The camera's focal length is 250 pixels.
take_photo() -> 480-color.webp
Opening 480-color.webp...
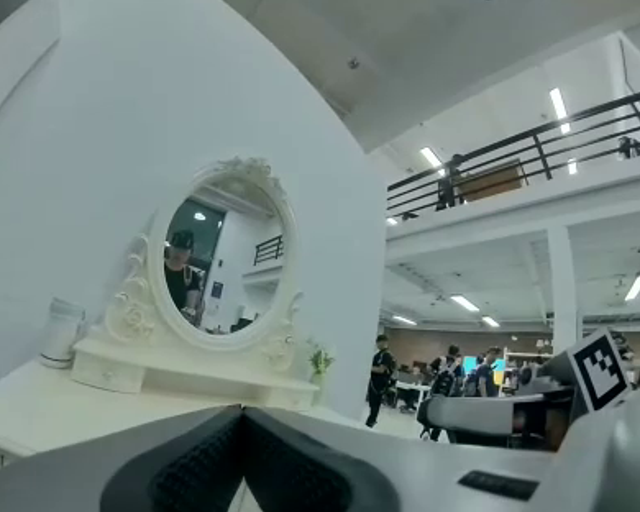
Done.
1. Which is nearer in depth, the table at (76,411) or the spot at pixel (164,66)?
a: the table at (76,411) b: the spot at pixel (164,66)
a
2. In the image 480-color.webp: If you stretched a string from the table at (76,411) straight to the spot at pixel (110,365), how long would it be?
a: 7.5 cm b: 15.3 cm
b
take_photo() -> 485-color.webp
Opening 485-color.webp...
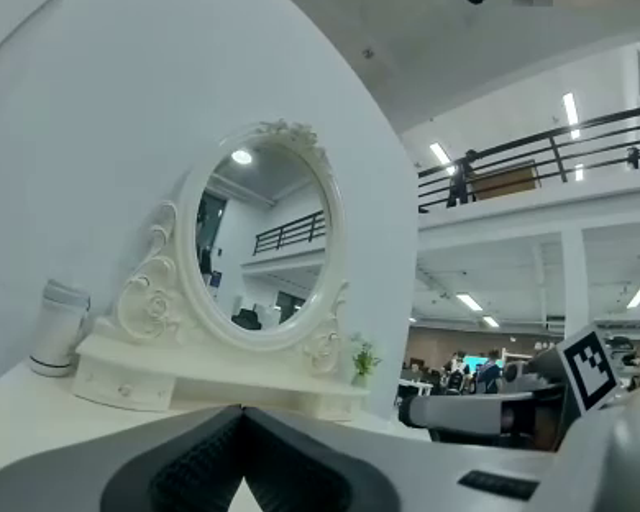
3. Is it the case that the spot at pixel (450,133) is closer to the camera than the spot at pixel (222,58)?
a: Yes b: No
b
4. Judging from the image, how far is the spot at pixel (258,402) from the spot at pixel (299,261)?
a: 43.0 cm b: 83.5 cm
a
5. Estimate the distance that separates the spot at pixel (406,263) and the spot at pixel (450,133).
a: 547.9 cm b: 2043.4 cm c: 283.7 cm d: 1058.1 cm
a
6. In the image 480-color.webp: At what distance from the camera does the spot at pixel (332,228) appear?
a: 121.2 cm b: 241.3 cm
a
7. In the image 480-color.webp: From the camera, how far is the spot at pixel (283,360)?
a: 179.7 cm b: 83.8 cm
b
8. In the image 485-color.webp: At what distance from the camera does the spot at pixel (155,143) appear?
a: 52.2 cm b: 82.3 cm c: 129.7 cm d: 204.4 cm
a
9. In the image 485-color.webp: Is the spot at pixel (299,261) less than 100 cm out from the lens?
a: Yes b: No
a
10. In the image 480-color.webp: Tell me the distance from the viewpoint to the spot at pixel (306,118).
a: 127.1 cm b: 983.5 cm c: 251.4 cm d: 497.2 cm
a
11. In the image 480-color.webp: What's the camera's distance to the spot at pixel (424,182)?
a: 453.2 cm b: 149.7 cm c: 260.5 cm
a
